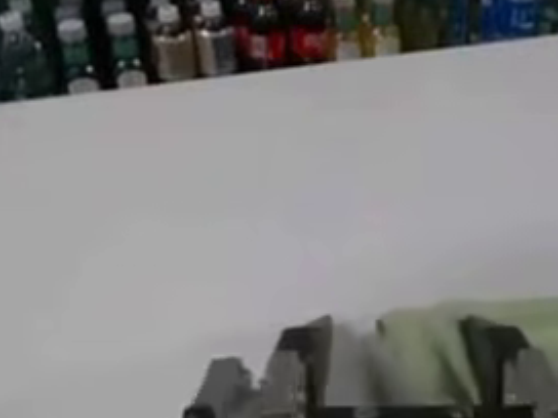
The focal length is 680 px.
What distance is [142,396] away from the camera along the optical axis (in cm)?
22.9

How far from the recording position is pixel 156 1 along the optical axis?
43.36 inches

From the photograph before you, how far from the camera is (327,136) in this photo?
345 mm

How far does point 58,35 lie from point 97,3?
9.9 centimetres

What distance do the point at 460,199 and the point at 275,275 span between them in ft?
0.30

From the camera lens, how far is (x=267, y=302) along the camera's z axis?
25.7 cm

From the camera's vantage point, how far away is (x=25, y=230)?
300 mm

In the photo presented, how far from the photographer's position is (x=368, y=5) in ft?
3.71

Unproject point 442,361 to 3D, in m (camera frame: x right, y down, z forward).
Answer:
(0.061, 0.056, 0.247)

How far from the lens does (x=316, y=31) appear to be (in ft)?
3.68

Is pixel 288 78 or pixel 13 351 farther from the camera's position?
pixel 288 78

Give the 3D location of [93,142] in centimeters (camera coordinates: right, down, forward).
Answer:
(-9.3, -3.4, 35.4)

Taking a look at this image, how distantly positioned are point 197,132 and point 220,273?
108 mm

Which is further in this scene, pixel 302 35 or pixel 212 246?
pixel 302 35

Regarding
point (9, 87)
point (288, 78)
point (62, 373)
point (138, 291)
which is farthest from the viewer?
point (9, 87)

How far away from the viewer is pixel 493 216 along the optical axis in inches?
11.28

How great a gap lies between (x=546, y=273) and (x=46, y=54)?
3.185ft

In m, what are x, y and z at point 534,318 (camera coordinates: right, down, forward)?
(0.094, 0.040, 0.240)

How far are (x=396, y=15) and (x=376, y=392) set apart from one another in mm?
1071

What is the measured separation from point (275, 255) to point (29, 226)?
0.354 ft

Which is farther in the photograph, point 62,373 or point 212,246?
point 212,246

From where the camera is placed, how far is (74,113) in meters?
0.38

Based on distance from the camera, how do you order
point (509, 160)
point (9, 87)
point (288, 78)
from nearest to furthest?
point (509, 160) < point (288, 78) < point (9, 87)
